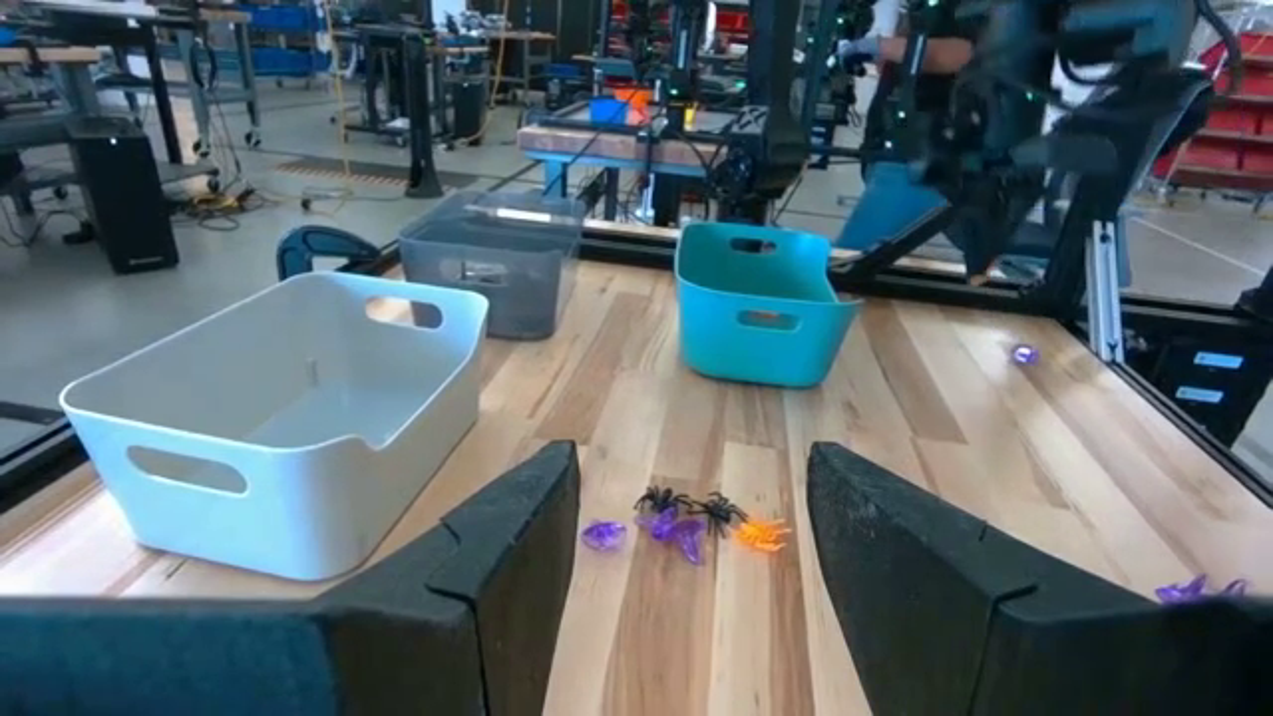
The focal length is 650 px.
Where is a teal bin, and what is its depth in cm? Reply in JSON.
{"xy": [766, 319], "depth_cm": 51.3}
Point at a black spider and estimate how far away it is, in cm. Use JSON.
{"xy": [719, 508], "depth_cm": 37.3}
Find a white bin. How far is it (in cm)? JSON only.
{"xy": [271, 428], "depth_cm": 40.5}
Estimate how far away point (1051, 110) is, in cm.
48.8
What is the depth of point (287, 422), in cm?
41.4
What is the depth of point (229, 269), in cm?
299.2
